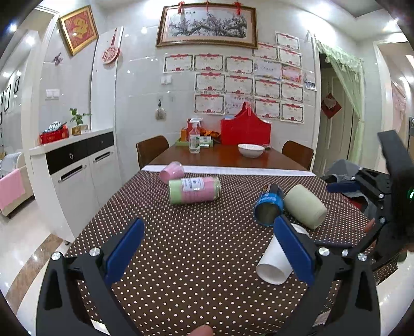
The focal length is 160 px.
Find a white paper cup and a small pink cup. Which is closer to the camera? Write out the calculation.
White paper cup: at (274, 261), depth ≈ 18.6 cm
Small pink cup: at (172, 172), depth ≈ 52.6 cm
Depths: 18.6 < 52.6
Answer: white paper cup
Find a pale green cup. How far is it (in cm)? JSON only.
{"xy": [305, 207], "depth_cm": 31.2}
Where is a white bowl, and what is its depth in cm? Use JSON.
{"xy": [251, 150], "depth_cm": 88.1}
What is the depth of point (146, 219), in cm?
34.9
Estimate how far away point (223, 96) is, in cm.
131.1
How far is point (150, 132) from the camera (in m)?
1.435
